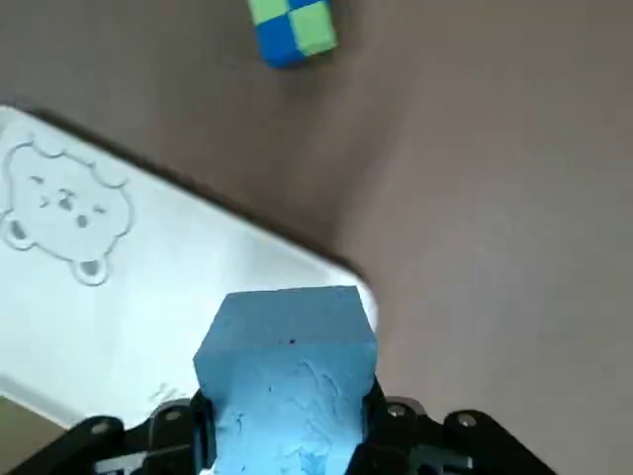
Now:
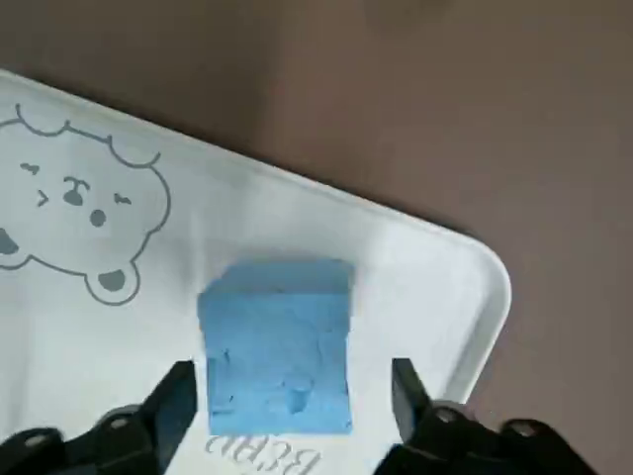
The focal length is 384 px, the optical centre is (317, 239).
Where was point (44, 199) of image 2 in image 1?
[45, 203]
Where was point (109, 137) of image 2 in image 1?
[92, 163]
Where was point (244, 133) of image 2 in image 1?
[188, 170]
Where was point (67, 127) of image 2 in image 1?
[64, 153]
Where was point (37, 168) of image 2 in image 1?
[41, 180]
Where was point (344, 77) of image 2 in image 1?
[264, 136]
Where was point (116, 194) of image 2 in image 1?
[95, 205]
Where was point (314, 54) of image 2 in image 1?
[242, 117]
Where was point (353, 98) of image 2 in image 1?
[269, 153]
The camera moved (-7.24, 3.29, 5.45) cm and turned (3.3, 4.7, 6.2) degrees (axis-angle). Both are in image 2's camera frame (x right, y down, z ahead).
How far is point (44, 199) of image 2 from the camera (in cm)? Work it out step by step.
In image 1: (45, 203)
Lens distortion: small
With the camera's turn undone = (45, 203) rotated by (-3.3, -4.7, -6.2) degrees = (-6, 257)
Shift in y = 257 - 199 = 58 px
Pixels from centre = 257 - 239 = 18 px
Depth = (focal length · move down - pixels from centre · move ahead) / shift = (384 · 3.29 - 18 · 5.45) / 58 = (1263.36 - 98.1) / 58 = 1165.26 / 58 = 20.1 cm
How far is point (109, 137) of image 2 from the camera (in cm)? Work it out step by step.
In image 1: (92, 163)
Lens distortion: small
With the camera's turn undone = (92, 163) rotated by (-3.3, -4.7, -6.2) degrees = (43, 210)
Shift in y = 210 - 137 = 73 px
Pixels from centre = 210 - 239 = -29 px
Depth = (focal length · move down - pixels from centre · move ahead) / shift = (384 · 3.29 - (-29) · 5.45) / 73 = (1263.36 - (-158.05)) / 73 = 1421.41 / 73 = 19.5 cm
